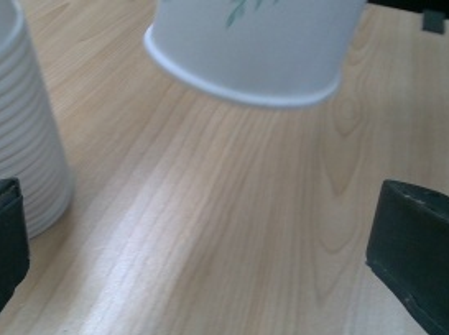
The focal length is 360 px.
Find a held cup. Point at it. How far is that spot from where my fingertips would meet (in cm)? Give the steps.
Where the fingertips would meet: pixel (207, 203), depth: about 11.2 cm
Held cup: pixel (263, 50), depth: about 9.7 cm
Forward = object depth - fingertip depth = 9.7 - 11.2 = -1.5 cm
Right of the fingertips: about 1.4 cm
Down from the fingertips: about -4.2 cm
Total distance = sqrt(forward^2 + right^2 + down^2) = sqrt((-1.5)^2 + 1.4^2 + (-4.2)^2) = 4.7 cm
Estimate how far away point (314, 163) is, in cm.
23.5
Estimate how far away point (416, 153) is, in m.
0.245
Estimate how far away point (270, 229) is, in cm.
20.1
